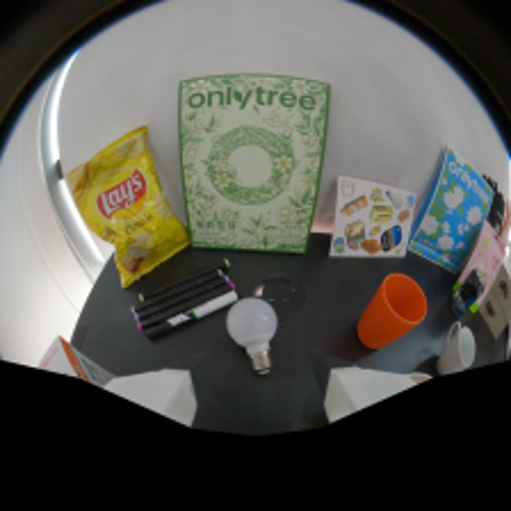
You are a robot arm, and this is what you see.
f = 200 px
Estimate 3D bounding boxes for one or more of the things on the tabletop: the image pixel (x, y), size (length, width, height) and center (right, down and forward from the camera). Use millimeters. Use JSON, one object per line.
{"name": "white light bulb", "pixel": [252, 322], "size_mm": [69, 50, 62], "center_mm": [2, 93, 211]}
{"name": "orange plastic cup", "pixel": [398, 306], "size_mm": [77, 75, 93], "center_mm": [175, 79, 210]}
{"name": "black marker pen", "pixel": [165, 313], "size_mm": [149, 22, 18], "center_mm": [-99, 74, 258]}
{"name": "black marker pen", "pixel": [211, 306], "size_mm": [140, 15, 17], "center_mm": [-86, 83, 250]}
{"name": "black marker pen", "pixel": [224, 265], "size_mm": [151, 16, 15], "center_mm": [-108, 42, 292]}

